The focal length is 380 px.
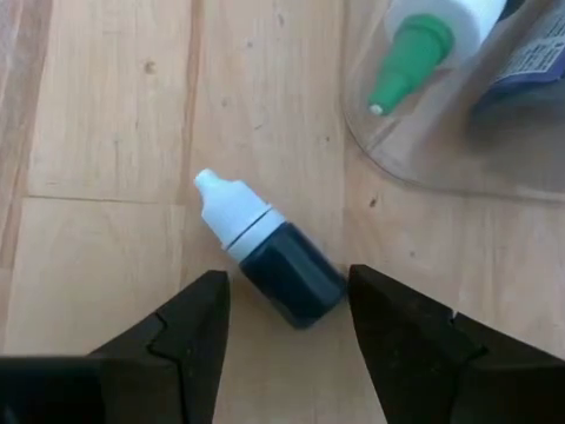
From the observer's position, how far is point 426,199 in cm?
11.3

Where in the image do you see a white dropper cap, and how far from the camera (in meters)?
[237, 214], 0.099 meters

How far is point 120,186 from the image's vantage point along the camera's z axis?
0.340 ft

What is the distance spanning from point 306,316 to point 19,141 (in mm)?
93

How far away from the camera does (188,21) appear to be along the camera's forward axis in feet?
0.375

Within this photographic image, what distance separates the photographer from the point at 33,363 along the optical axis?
0.033m

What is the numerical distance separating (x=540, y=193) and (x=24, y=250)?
14.8 centimetres

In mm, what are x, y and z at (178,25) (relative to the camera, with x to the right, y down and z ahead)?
(-32, -57, 114)

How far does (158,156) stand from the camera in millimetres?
106

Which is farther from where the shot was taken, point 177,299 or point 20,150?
point 20,150

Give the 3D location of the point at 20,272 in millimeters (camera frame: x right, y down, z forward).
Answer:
(-71, 16, 96)

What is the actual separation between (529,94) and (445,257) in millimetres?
46

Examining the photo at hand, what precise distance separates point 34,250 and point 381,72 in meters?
0.105

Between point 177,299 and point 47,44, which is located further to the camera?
point 47,44

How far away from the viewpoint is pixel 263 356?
0.101 metres

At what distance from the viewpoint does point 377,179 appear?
4.43 inches

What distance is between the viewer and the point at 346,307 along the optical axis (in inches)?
4.18
